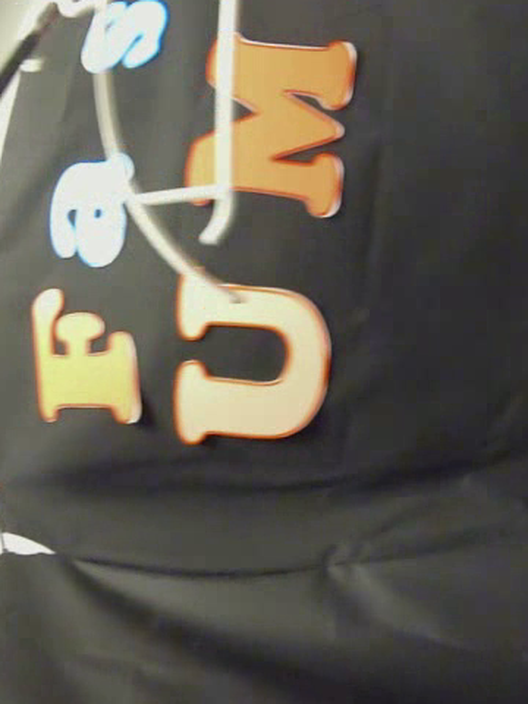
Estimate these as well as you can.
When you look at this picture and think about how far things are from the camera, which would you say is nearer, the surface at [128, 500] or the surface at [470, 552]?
The surface at [470, 552]

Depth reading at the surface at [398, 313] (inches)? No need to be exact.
32 inches

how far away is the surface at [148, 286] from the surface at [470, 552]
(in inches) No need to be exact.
34 inches

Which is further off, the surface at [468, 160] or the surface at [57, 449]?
The surface at [57, 449]

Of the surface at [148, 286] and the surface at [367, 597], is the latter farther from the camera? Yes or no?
No

